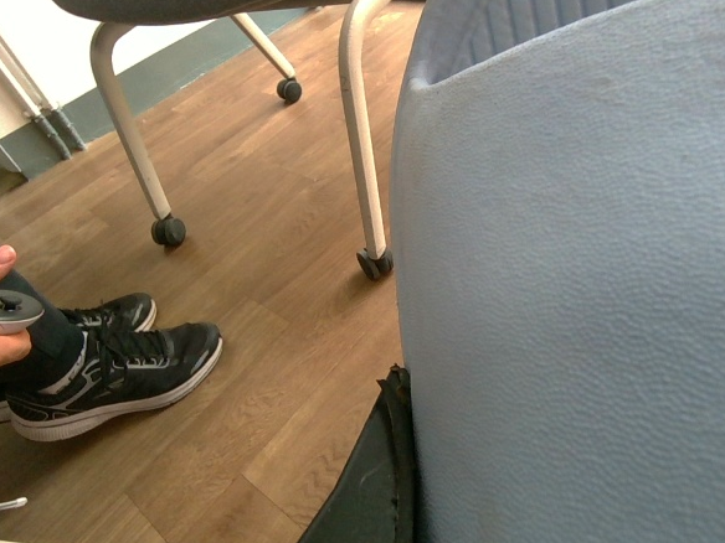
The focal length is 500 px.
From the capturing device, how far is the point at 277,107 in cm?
122.0

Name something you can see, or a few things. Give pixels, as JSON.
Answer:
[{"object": "grey controller", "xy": [6, 313]}]

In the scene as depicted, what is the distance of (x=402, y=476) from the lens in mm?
67

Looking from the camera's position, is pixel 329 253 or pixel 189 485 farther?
pixel 329 253

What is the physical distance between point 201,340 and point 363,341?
231 mm

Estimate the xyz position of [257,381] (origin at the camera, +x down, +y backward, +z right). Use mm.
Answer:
(150, -677, -143)

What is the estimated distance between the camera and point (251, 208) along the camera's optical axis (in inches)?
37.38

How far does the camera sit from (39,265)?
0.987 metres

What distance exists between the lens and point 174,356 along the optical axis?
0.680m

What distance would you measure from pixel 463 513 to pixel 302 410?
23.06 inches

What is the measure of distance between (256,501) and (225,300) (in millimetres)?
332

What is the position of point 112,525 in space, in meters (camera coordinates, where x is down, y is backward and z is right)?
(0.304, -0.589, -0.300)

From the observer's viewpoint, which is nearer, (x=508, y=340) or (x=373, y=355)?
(x=508, y=340)

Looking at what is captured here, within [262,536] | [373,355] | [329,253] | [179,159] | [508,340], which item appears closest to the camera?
[508,340]

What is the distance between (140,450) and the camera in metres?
0.647

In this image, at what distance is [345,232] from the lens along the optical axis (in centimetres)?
84.1

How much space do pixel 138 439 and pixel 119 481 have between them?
0.182ft

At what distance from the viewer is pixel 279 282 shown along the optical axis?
0.795 m
